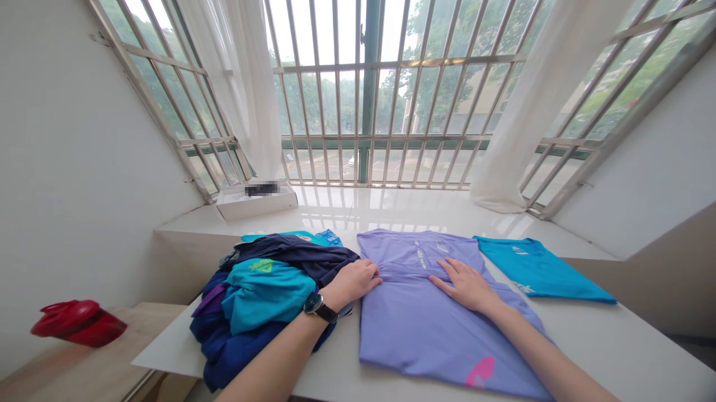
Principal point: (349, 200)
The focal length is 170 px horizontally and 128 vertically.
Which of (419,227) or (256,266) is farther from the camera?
(419,227)

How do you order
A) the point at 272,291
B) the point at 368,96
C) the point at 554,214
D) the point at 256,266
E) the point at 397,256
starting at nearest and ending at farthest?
the point at 272,291, the point at 256,266, the point at 397,256, the point at 554,214, the point at 368,96

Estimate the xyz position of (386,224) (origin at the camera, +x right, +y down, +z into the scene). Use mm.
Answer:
(323, 279, 1494)

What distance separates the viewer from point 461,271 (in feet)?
1.386

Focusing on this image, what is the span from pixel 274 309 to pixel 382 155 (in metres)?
1.054

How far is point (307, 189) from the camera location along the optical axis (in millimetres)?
1326

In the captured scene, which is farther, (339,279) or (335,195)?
(335,195)

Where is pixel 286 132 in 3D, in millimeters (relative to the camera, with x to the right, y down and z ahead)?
(-372, -537, 1032)

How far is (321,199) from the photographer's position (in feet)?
4.578

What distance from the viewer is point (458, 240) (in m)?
0.556

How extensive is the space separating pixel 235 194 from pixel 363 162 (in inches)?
32.47

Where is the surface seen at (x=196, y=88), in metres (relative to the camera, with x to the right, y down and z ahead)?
(-0.754, -0.733, 0.853)

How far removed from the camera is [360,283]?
0.352 meters

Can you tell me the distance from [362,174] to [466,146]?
2.134 ft

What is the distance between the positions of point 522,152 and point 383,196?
78.0 centimetres

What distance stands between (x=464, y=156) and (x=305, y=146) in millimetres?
988

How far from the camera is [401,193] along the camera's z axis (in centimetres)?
123.6

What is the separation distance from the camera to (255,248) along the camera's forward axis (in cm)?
42.3

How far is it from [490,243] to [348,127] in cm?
106.7

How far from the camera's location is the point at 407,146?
3.346ft

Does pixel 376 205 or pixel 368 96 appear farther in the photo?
pixel 376 205

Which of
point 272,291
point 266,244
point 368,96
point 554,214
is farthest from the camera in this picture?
point 368,96

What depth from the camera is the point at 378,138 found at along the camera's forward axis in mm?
1022
